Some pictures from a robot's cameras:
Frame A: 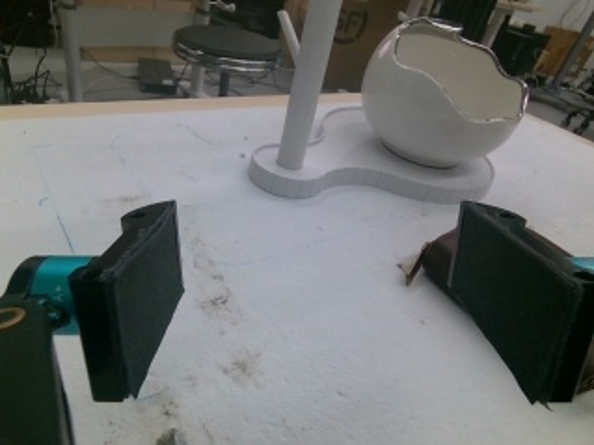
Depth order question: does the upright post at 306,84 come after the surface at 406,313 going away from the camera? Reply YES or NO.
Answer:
YES
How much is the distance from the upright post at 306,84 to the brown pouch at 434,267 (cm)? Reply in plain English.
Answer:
It comes to 14.2 centimeters.
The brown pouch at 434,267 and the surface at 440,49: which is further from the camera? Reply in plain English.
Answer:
The surface at 440,49 is further away.
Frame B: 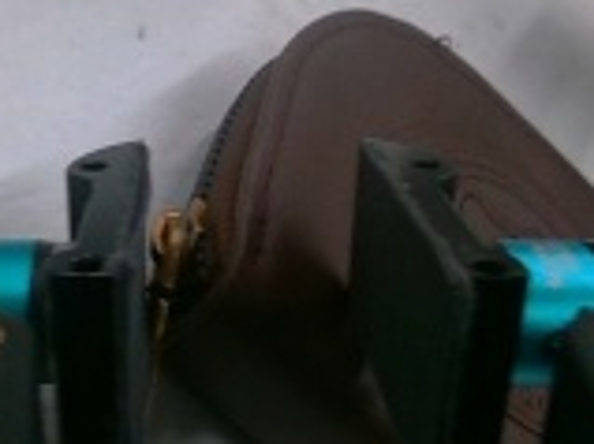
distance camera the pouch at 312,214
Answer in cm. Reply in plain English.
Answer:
The depth is 11.7 centimeters.
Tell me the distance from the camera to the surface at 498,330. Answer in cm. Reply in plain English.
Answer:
Roughly 7.8 centimeters from the viewpoint.
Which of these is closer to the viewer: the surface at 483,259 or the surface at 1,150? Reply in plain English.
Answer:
Closer: the surface at 483,259
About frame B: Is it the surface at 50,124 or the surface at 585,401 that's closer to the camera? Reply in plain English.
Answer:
It's the surface at 585,401.
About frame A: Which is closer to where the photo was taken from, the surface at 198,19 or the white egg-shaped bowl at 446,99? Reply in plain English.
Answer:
The white egg-shaped bowl at 446,99 is in front.
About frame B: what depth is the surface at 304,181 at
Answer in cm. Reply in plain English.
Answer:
Estimated at 12.2 centimeters.
